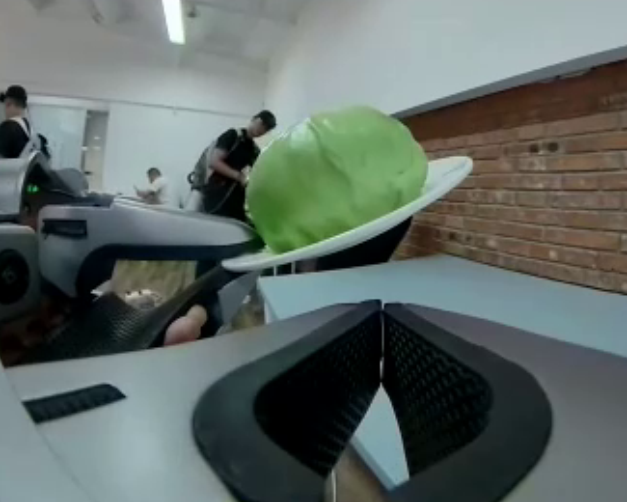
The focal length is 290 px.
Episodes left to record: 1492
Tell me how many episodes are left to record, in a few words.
1492 episodes
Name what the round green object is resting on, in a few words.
On a white plate.
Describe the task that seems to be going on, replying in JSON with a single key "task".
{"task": "holding up a plate with a round green item on it using a robot gripper"}
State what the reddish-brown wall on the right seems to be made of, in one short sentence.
It seems to be made of bricks.
How far back from the lens is the cabbage near (332, 174)? In cm, please. Number only.
11.8
